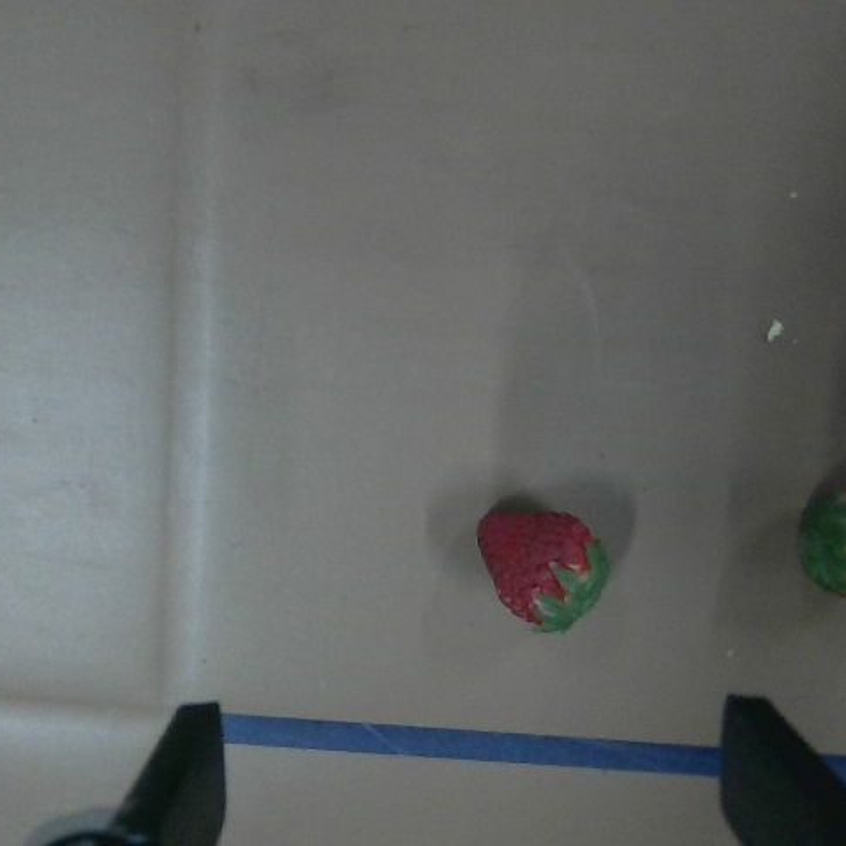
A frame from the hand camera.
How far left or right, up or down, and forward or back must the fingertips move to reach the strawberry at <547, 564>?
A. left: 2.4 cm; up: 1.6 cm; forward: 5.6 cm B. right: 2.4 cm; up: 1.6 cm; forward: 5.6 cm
B
